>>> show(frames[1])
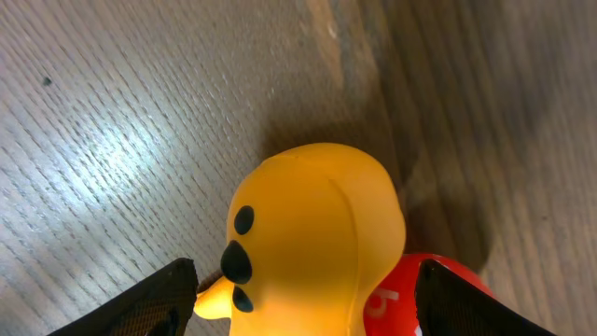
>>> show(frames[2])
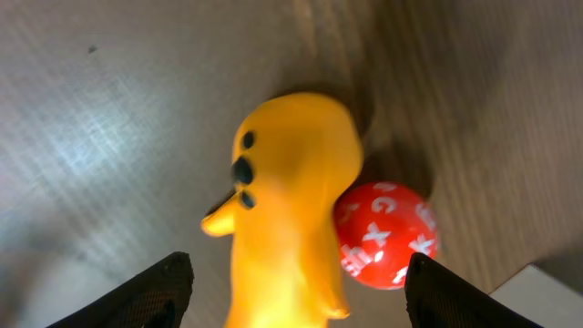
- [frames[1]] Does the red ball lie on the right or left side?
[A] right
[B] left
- [A]
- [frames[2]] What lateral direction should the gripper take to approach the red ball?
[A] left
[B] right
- [B]
